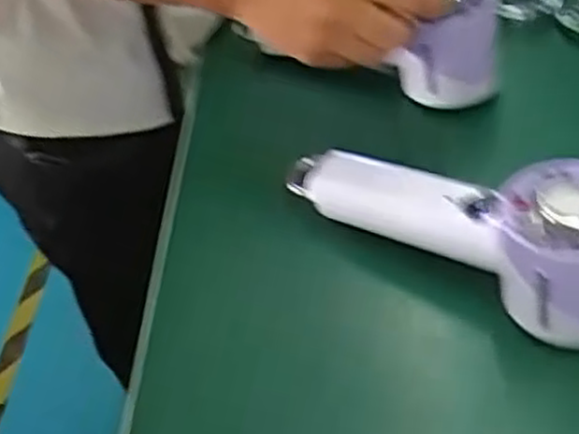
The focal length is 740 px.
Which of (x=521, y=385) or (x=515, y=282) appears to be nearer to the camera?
(x=515, y=282)

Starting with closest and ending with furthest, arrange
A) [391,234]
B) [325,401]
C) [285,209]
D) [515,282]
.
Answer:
[515,282], [391,234], [285,209], [325,401]

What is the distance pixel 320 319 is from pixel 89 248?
0.22m

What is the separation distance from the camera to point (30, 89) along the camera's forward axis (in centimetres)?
51.5

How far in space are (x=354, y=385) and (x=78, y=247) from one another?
0.27 m

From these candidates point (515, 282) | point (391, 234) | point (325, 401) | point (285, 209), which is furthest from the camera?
point (325, 401)

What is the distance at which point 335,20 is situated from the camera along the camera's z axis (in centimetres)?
41.0

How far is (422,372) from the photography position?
0.56 m

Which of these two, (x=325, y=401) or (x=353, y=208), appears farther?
(x=325, y=401)

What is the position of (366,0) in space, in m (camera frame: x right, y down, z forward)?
(0.042, -0.119, 0.407)

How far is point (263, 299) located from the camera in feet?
1.86

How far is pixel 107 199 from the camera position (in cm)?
60.8

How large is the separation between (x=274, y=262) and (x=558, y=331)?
24.7 centimetres

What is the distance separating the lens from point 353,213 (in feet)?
1.34

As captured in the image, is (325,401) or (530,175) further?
(325,401)

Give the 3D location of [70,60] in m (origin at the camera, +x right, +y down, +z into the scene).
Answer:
(-0.152, -0.109, 0.514)

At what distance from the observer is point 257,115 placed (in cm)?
51.9

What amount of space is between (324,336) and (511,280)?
9.23 inches

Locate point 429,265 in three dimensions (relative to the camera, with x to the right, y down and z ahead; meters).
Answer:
(0.075, 0.026, 0.396)

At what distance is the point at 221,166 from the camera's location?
0.55 meters

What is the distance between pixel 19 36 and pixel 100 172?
127 millimetres

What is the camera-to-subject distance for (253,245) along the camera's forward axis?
55.1 cm

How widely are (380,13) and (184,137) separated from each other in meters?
0.20
